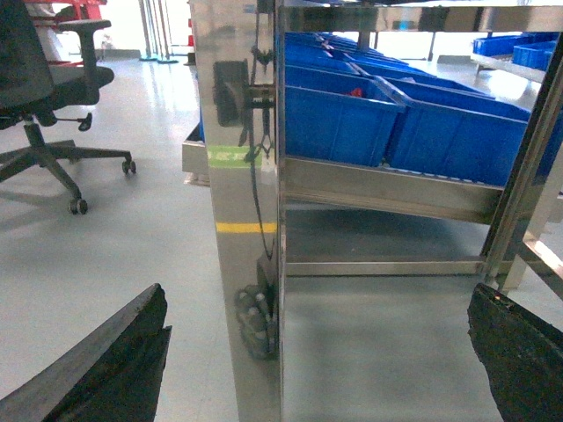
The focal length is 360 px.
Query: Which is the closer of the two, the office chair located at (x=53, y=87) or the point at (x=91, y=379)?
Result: the point at (x=91, y=379)
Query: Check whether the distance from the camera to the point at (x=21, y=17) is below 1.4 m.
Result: yes
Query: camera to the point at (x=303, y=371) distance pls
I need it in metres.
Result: 0.726 m
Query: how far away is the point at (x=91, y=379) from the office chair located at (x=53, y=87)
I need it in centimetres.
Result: 135.0 cm
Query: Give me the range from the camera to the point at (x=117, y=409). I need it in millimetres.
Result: 73 mm
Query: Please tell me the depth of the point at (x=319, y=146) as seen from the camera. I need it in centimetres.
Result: 86.1 cm
